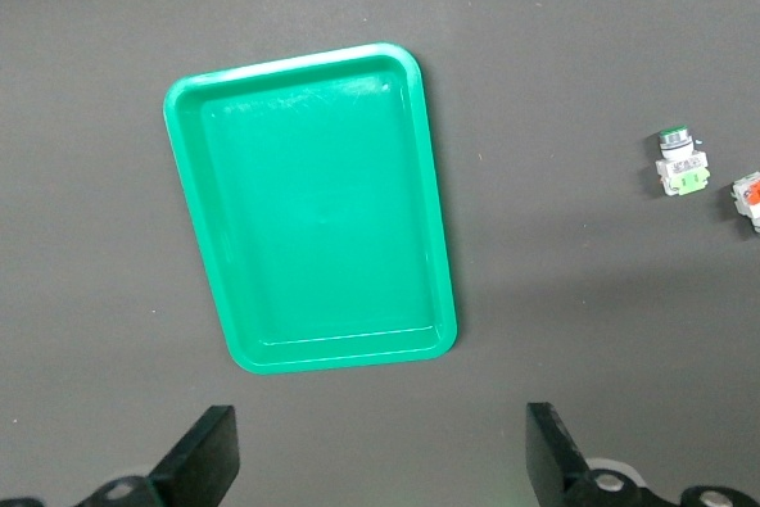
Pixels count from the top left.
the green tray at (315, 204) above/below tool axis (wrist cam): 8 cm up.
